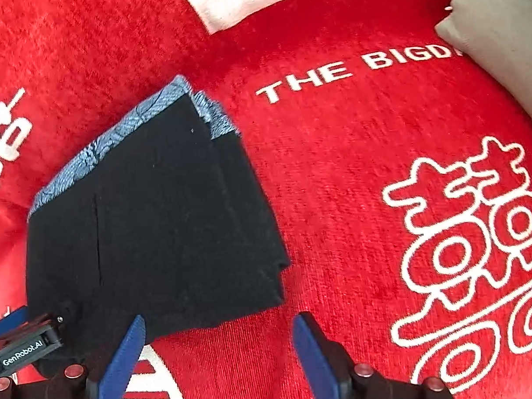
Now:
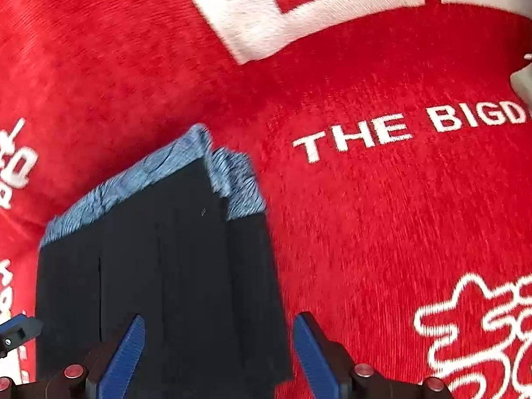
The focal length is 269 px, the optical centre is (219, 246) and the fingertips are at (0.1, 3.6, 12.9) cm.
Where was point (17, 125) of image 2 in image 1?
[17, 95]
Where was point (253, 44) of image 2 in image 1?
[221, 17]
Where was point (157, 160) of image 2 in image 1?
[147, 104]
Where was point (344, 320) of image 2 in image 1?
[323, 206]
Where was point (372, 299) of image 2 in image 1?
[343, 186]
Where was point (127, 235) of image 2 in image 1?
[123, 169]
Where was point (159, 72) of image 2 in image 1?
[147, 40]
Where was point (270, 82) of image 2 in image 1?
[234, 49]
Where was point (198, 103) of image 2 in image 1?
[177, 67]
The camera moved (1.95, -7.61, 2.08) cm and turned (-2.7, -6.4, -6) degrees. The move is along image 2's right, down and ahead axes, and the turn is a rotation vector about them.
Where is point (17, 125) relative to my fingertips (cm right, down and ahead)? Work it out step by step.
Same point in image 1: (17, 95)
Lens distortion: too large to triangulate
Depth ~ 18.3 cm
Right of the camera ~ -19.3 cm
Down from the camera ~ -11.5 cm
From the fingertips = (right, down, depth) - fingertips = (-19.3, -11.5, 18.3) - (0.1, 3.6, 12.9) = (-19.4, -15.1, 5.4) cm
Would the fingertips close on that exact spot? no
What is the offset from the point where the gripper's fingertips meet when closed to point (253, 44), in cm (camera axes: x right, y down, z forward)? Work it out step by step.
Same point in image 1: (221, 17)
Lens distortion: too large to triangulate
Depth ~ 14.6 cm
Right of the camera ~ 2.3 cm
Down from the camera ~ -13.9 cm
From the fingertips = (right, down, depth) - fingertips = (2.3, -13.9, 14.6) - (0.1, 3.6, 12.9) = (2.2, -17.5, 1.7) cm
Would the fingertips close on that exact spot? no
